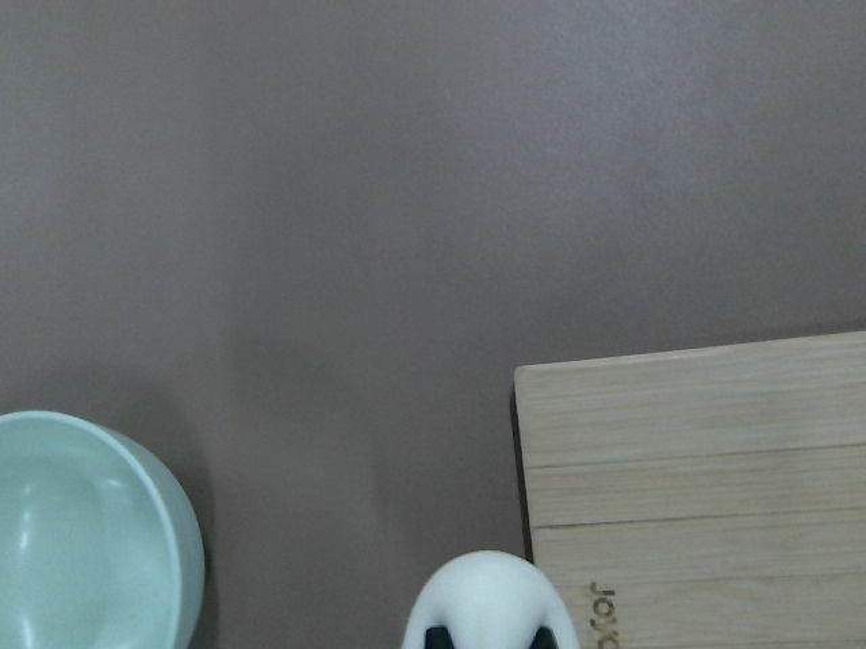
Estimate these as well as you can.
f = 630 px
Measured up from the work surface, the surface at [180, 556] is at 0.06 meters.
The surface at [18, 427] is 0.06 meters above the work surface.
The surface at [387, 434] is 0.00 meters above the work surface.
